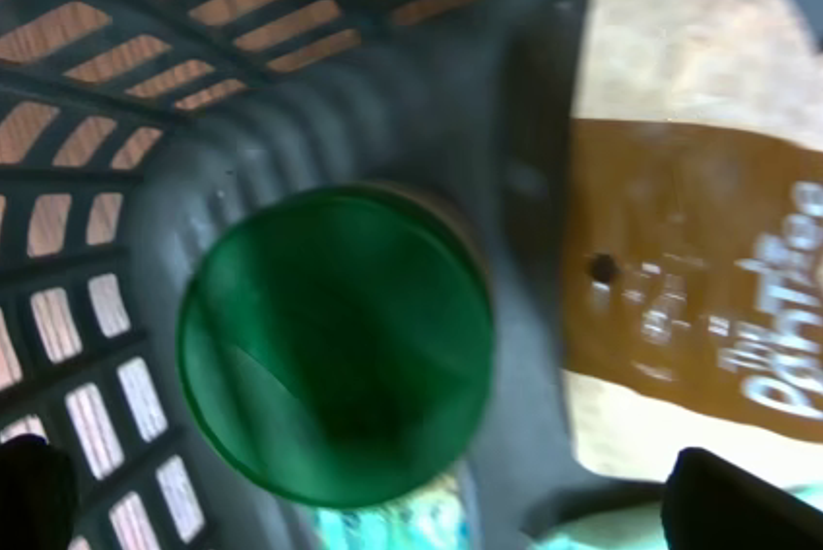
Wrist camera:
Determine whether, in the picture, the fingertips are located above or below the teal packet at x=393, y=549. Above.
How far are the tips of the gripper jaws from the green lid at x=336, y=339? 1.3 in.
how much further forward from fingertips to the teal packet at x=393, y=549 2.4 in.
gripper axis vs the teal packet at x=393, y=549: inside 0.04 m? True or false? False.
